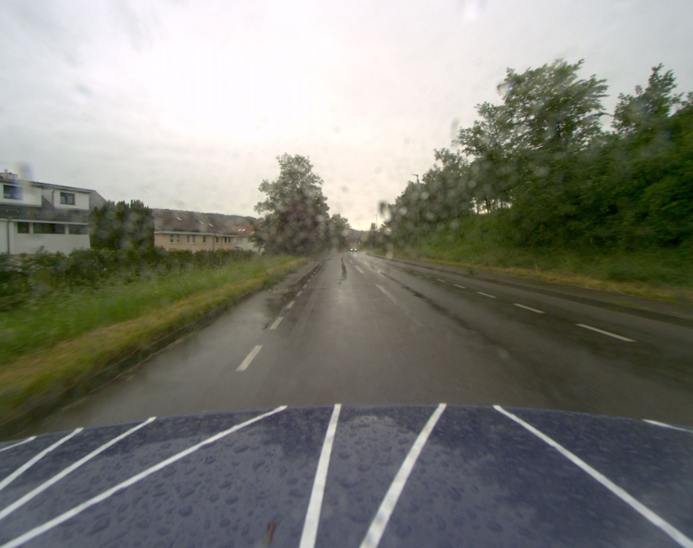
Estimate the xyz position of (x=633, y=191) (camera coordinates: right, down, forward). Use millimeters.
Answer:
(9492, -2737, 10335)

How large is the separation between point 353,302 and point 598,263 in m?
7.67

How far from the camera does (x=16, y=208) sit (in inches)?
958

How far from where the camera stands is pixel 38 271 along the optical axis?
8.03 meters

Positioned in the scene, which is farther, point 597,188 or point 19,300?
point 597,188

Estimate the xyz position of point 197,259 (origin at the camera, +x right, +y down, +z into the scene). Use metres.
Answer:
(-8.75, -0.91, 17.82)

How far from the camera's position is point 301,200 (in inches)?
1731

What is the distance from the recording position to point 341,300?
31.2 feet

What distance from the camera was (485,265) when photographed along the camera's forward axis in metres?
16.9

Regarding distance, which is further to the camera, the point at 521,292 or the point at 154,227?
the point at 154,227

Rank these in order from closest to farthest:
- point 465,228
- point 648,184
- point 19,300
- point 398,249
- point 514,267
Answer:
point 19,300 < point 648,184 < point 514,267 < point 465,228 < point 398,249

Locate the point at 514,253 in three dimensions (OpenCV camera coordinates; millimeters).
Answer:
(8797, -1097, 16549)

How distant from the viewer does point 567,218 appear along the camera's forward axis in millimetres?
13017

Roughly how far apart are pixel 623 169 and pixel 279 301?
40.8 ft

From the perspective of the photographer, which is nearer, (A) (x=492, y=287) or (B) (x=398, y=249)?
(A) (x=492, y=287)

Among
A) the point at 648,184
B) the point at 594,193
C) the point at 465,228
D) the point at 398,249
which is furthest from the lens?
the point at 398,249

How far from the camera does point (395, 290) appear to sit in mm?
11121

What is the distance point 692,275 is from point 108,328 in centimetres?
1301

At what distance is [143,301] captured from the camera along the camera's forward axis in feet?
20.9

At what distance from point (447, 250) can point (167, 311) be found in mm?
22535

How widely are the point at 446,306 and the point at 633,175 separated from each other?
8.02 meters

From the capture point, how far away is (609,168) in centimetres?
1148

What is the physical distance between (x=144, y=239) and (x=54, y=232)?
857 cm
